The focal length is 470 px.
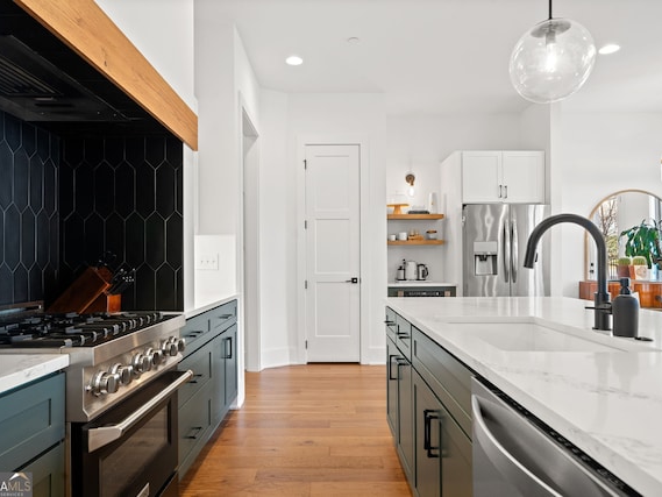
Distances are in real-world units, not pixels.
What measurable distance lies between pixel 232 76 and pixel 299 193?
5.53 feet

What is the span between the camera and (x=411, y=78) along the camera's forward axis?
15.0 feet

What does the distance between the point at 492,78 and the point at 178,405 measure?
163 inches

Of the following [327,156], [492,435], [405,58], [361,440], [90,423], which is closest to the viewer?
[492,435]

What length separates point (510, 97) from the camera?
16.8ft

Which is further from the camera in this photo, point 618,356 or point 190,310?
point 190,310

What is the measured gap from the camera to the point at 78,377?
1240 millimetres

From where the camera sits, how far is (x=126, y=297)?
251 cm

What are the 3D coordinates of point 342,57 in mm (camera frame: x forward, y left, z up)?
(4117, -102, 1675)

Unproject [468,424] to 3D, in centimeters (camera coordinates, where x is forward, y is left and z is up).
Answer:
(116, -34, -44)

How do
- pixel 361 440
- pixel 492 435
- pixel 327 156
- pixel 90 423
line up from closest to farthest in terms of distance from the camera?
pixel 492 435 < pixel 90 423 < pixel 361 440 < pixel 327 156

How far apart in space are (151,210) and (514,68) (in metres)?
1.95

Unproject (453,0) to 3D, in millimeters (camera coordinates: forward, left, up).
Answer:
(3192, -831, 1687)

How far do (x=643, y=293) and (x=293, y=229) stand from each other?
152 inches

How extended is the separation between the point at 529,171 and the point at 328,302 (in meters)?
2.63

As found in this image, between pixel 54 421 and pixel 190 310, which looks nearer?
pixel 54 421

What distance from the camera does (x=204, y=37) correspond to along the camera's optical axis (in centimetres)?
350

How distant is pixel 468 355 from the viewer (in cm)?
111

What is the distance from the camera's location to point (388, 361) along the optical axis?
2.79 metres

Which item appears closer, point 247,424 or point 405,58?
point 247,424

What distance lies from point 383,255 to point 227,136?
222 centimetres

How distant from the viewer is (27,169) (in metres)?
2.09

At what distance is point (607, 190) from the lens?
5735 millimetres
